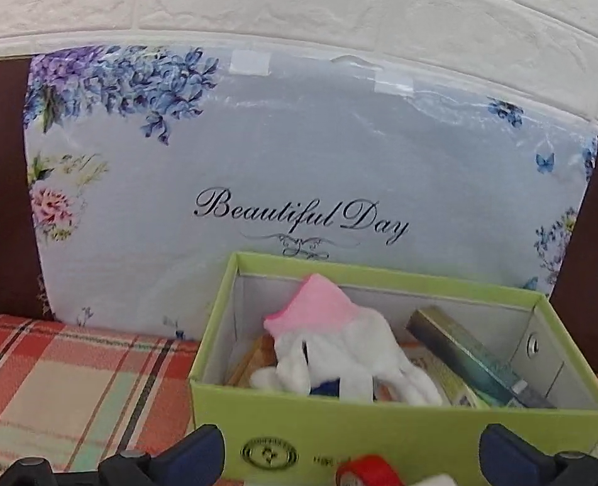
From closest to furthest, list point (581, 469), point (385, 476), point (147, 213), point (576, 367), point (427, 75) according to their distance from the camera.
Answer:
point (581, 469) < point (385, 476) < point (576, 367) < point (427, 75) < point (147, 213)

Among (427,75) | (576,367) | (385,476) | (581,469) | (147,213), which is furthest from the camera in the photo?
(147,213)

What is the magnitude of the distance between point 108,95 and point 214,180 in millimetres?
113

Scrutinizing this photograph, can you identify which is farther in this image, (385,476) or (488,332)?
(488,332)

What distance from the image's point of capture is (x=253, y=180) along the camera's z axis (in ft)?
1.197

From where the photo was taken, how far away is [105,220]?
1.244 feet

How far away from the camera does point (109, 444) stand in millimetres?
295

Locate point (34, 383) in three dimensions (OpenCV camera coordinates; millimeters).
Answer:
(-228, 108, 339)

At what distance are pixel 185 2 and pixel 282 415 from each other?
31.3 centimetres

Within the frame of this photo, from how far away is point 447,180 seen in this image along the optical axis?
0.360 meters

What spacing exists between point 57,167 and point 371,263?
0.923ft

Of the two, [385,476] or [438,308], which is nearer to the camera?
[385,476]

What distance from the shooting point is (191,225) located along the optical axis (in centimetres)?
38.1

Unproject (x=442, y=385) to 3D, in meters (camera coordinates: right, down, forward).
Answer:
(0.110, 0.108, 0.336)

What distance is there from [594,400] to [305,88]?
31.0 cm

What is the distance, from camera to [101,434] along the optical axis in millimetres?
302

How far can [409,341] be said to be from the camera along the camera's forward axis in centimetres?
39.4

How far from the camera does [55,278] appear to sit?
1.329ft

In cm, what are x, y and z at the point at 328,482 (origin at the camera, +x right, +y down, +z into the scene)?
(1.7, 15.8, 28.0)

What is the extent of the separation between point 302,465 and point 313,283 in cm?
14.9

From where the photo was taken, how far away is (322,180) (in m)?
0.364

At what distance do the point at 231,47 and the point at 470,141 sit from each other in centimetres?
20.0
